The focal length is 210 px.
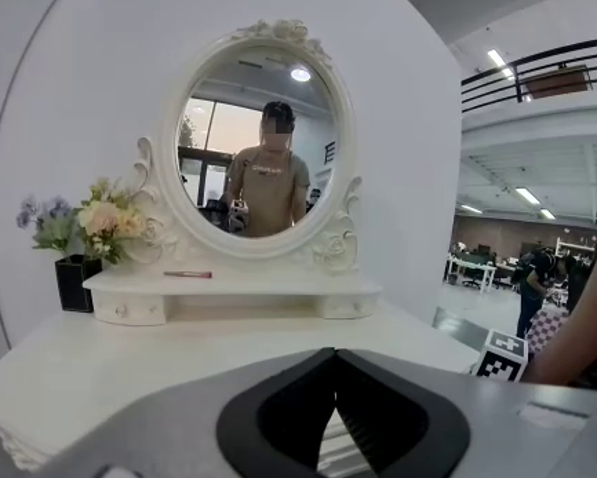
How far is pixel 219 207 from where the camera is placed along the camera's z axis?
56.9 cm

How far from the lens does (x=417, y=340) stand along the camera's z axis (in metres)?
0.44

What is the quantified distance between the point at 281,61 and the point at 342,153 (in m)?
0.36

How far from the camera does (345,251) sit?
0.66 m

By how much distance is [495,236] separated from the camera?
4.03 metres

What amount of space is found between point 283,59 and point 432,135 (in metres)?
0.68

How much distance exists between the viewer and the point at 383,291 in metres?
0.75

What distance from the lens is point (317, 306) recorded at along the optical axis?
0.57 m

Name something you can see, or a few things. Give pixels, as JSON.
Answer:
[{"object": "oval mirror", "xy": [261, 148]}]

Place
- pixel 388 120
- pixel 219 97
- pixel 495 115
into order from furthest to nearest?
pixel 495 115
pixel 388 120
pixel 219 97

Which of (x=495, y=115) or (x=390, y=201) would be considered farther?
(x=495, y=115)

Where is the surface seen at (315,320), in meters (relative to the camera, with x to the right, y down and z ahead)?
(0.041, 0.221, 0.539)

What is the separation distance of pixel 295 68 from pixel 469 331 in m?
3.17

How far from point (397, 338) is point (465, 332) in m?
2.56

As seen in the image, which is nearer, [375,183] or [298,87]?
[298,87]

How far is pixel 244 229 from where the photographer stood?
1.926 feet

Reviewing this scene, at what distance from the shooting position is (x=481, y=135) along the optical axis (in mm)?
2131

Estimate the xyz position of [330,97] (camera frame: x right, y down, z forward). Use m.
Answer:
(0.089, -0.464, 0.600)
